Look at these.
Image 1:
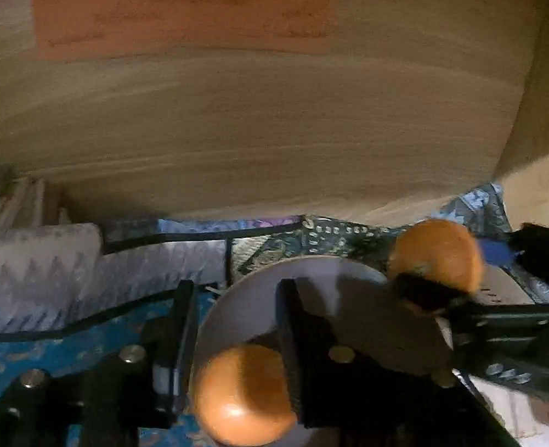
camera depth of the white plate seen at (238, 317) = 26cm
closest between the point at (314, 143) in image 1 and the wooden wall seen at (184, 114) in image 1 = The wooden wall seen at (184, 114) in image 1
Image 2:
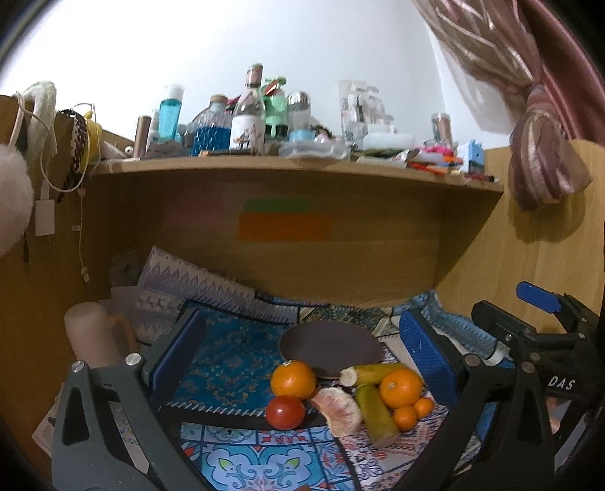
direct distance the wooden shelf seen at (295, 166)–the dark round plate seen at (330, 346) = 35cm
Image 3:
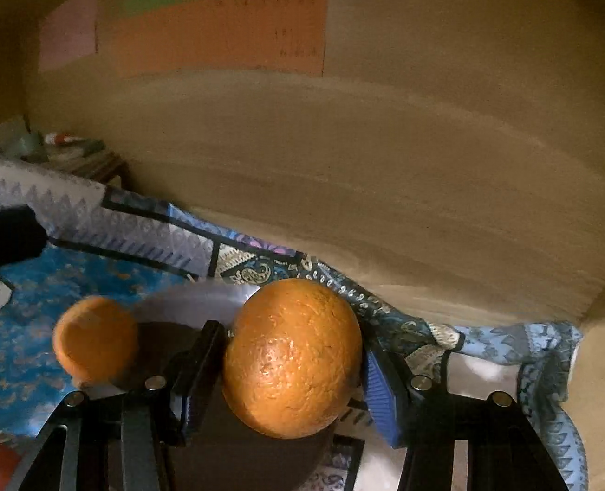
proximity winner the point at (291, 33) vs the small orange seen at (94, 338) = The small orange seen at (94, 338)
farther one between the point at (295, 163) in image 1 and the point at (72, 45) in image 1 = The point at (295, 163) in image 1
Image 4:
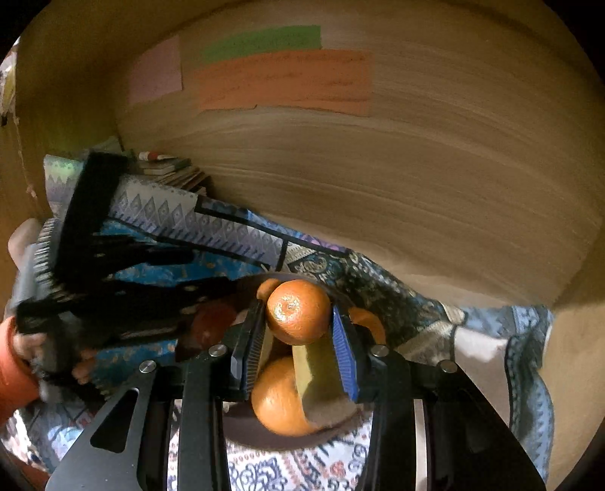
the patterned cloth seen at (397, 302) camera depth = 25cm
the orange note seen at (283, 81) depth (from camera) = 19cm
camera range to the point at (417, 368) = 7cm
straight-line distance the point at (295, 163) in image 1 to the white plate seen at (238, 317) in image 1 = 14cm
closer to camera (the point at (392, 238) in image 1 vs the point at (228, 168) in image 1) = The point at (228, 168) in image 1
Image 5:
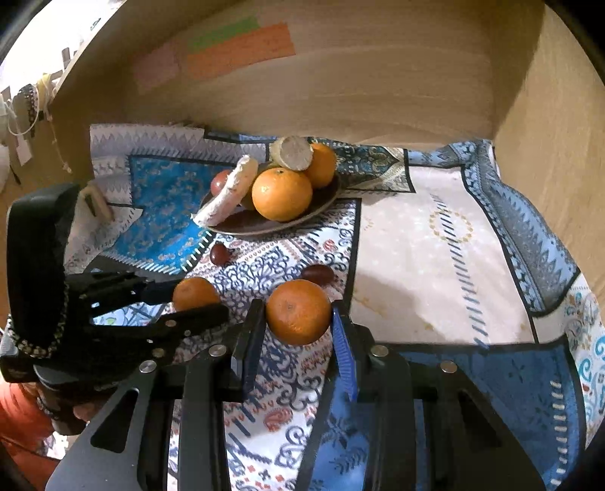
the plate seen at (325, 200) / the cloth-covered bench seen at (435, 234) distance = 13cm
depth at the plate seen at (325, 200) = 26cm
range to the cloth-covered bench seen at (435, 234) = 21cm
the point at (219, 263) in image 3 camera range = 26cm
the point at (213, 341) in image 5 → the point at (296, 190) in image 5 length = 16cm
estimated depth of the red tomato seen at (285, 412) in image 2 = 23cm
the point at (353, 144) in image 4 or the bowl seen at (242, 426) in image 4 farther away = The point at (353, 144) in image 4
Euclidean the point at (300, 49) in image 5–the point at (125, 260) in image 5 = 42cm
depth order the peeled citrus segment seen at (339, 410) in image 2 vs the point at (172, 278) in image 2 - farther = The point at (172, 278) in image 2
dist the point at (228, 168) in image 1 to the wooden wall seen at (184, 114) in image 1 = 6cm
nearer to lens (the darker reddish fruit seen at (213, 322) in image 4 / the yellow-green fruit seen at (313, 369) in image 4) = The yellow-green fruit
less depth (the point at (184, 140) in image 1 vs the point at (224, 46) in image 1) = The point at (224, 46) in image 1
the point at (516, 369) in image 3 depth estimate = 22cm
